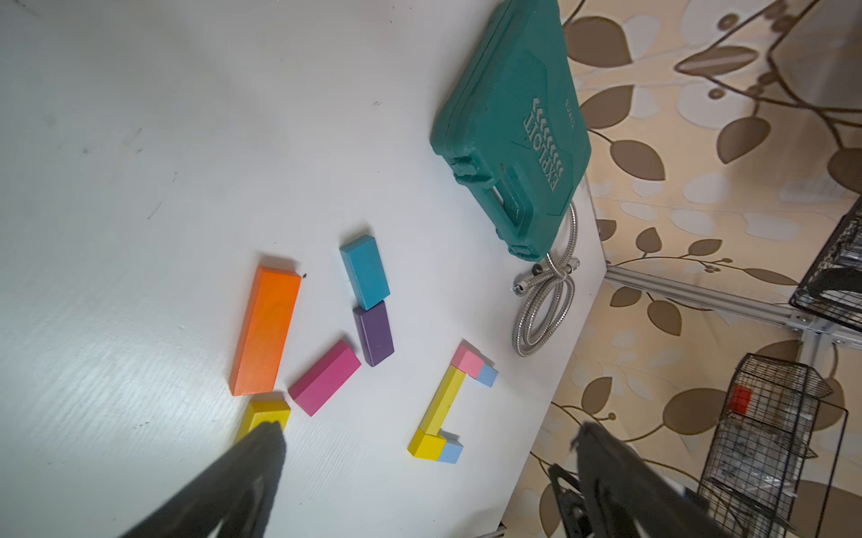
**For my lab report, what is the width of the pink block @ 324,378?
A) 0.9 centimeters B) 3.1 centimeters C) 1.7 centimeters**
B

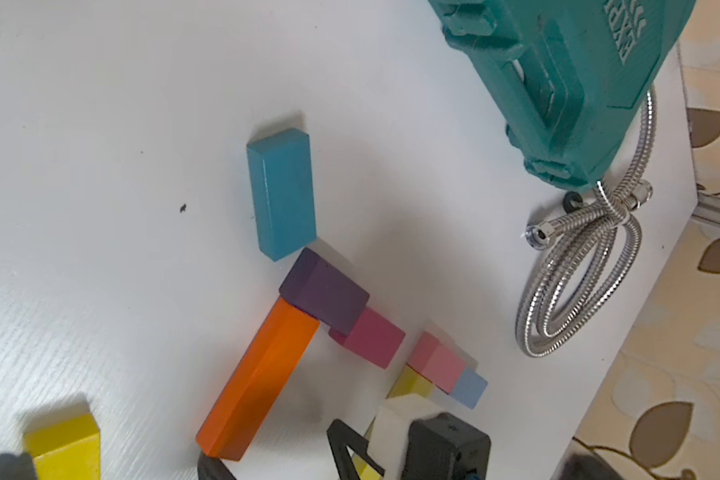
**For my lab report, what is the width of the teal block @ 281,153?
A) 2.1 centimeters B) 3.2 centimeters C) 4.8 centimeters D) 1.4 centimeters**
B

